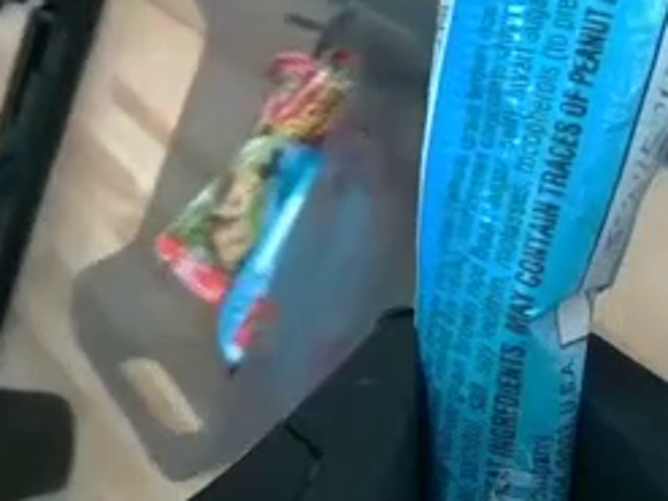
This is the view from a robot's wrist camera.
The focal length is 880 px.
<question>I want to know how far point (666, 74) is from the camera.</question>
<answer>roughly 7 cm</answer>
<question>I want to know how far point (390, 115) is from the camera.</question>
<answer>roughly 32 cm</answer>
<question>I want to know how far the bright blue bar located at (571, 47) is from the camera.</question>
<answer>roughly 7 cm</answer>
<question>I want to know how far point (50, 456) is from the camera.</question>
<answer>roughly 57 cm</answer>
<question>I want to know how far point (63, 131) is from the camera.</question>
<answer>roughly 64 cm</answer>
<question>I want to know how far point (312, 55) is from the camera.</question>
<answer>roughly 41 cm</answer>
